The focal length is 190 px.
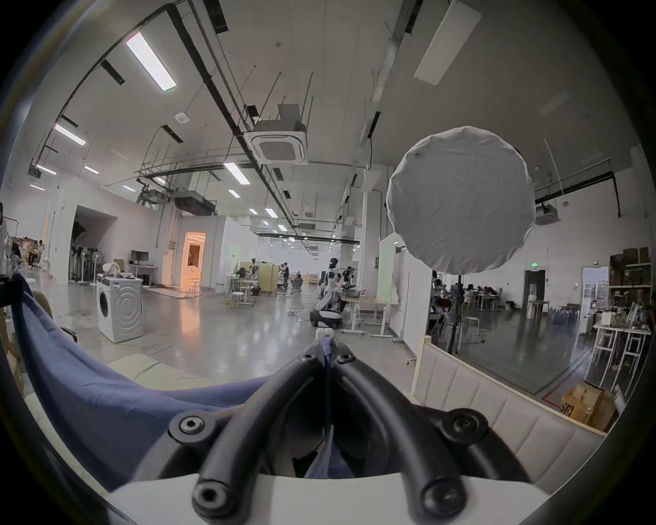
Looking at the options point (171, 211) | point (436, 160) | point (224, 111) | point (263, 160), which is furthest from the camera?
point (171, 211)

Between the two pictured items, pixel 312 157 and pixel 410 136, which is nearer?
pixel 410 136

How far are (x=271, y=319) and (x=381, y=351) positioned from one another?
2.686 meters

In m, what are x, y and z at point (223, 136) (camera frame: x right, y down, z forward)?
(-3.219, -3.886, 4.600)

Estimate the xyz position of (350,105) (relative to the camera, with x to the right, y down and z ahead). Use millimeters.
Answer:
(522, -3785, 3638)

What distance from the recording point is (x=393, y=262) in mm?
3824

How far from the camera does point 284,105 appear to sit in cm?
371.3

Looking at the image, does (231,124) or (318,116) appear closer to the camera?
(231,124)

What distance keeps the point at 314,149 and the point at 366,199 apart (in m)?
2.371

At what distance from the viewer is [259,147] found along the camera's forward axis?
288.4 cm

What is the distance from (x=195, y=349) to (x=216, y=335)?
0.684 m

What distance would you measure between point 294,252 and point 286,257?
378mm

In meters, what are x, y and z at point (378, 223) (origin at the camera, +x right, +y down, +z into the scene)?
(1.615, -1.292, 6.079)

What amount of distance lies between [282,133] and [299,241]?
5.008 metres

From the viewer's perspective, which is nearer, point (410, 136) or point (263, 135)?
point (263, 135)

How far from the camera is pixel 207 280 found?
242.73 inches

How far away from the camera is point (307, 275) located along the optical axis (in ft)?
23.872

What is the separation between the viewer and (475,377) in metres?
0.547

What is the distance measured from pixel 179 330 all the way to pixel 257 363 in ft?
5.671

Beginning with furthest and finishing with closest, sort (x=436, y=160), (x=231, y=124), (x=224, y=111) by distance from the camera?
(x=231, y=124)
(x=224, y=111)
(x=436, y=160)

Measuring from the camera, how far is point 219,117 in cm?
381.7

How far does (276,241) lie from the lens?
7322 millimetres

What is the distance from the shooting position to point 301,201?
788.8 cm
